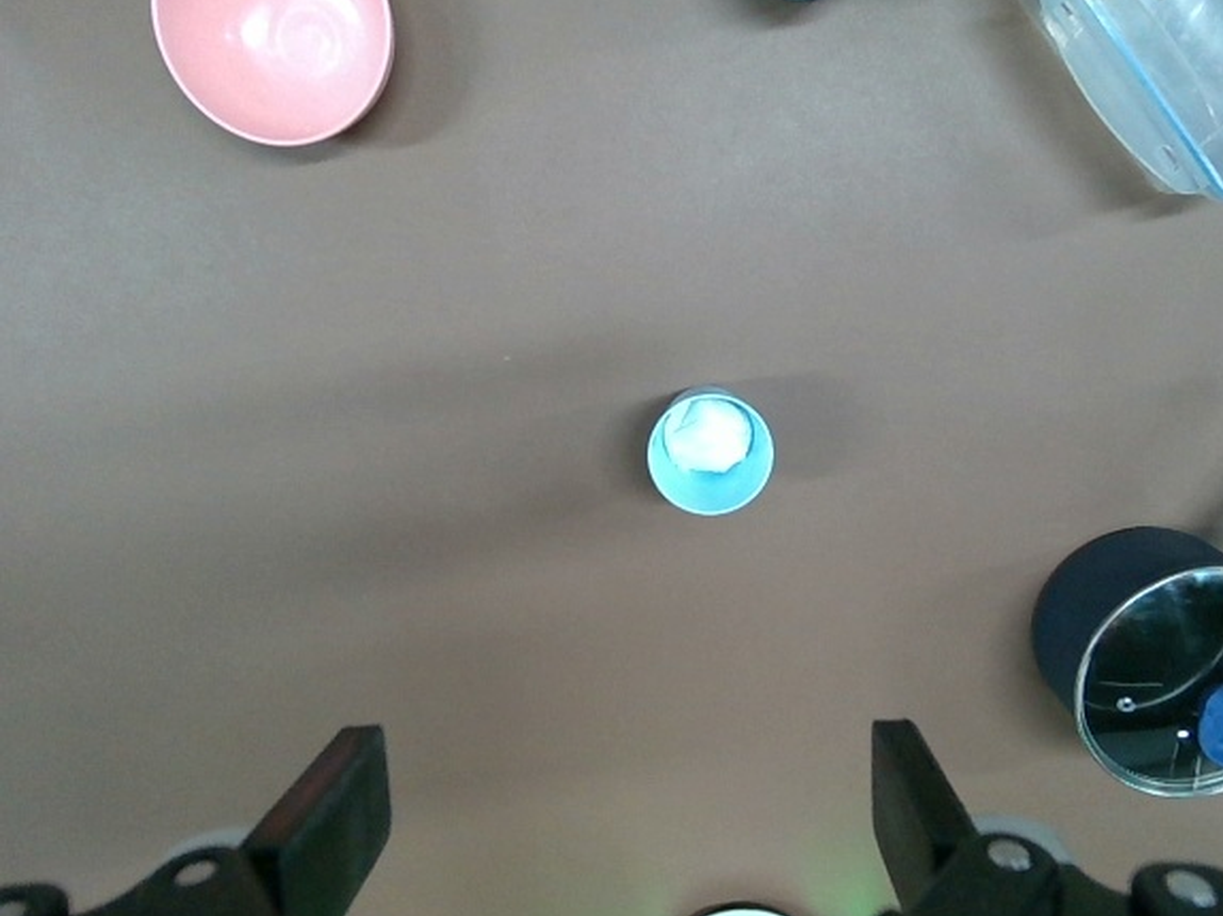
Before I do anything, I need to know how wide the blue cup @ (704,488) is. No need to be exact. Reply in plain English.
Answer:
83 millimeters wide.
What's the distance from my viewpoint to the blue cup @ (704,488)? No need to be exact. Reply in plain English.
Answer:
Looks like 551 millimeters.
